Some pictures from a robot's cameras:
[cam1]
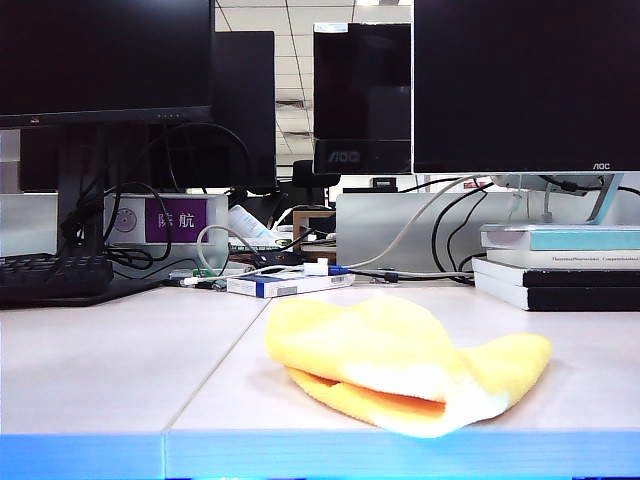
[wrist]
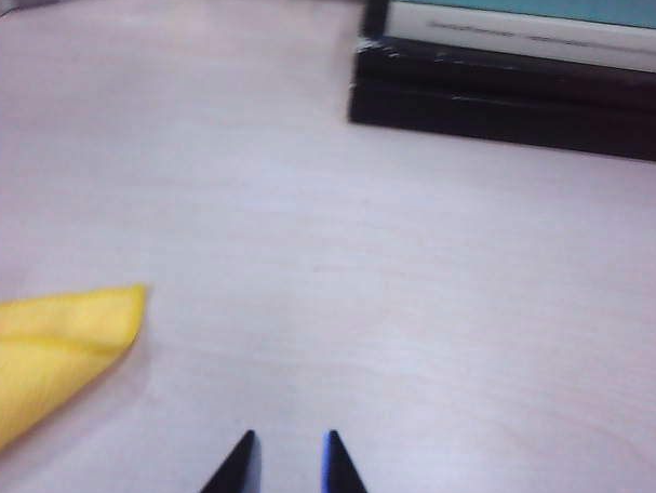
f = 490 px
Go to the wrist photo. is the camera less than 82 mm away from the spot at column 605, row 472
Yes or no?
No
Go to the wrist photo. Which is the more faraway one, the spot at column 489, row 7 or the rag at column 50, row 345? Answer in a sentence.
That's the spot at column 489, row 7.
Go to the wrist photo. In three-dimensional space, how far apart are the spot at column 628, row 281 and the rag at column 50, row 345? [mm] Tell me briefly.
About 276 mm.
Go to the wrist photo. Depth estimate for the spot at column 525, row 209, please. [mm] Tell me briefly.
About 299 mm.
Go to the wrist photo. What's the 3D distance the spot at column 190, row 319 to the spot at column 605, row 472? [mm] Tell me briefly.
Roughly 182 mm.
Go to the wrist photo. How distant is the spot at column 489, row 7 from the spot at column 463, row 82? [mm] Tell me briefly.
Straight line: 50 mm.
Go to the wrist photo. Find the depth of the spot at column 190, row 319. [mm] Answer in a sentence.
The depth is 228 mm.
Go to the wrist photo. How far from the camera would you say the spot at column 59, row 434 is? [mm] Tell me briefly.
Approximately 188 mm.
